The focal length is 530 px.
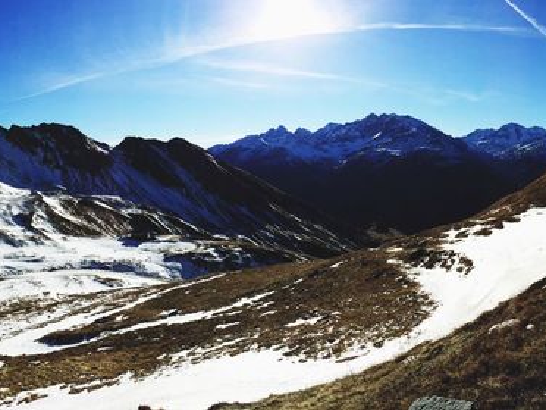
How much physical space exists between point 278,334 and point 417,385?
52.8 ft

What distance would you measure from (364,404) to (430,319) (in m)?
10.6

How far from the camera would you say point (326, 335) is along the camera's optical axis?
2265 centimetres

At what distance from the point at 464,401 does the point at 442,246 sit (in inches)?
1028

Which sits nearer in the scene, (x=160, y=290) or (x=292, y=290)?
(x=292, y=290)

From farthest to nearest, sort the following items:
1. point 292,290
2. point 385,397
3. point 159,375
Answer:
point 292,290, point 159,375, point 385,397

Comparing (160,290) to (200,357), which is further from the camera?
(160,290)

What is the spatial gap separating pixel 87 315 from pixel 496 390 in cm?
4857

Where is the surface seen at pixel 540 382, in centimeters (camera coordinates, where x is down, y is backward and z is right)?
(272, -826, 409)

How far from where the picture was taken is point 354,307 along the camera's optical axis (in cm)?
2712

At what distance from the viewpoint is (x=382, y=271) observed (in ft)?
109

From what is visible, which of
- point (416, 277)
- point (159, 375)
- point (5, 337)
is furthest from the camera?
point (5, 337)

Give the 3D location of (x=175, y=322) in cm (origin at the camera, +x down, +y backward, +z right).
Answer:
(836, -3737, -698)

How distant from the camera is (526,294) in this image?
14.8 m

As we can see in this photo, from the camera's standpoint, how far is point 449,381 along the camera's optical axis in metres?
9.53

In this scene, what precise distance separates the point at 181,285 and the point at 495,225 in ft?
128

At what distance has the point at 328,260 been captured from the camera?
52443 mm

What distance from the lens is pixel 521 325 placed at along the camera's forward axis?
36.7 ft

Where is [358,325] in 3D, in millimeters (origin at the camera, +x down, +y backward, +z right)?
(5205, -23024, 3683)

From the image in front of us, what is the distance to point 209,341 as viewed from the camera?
1129 inches

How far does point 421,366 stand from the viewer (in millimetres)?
11938

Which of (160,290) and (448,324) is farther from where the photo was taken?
(160,290)

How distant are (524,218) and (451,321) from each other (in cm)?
1853
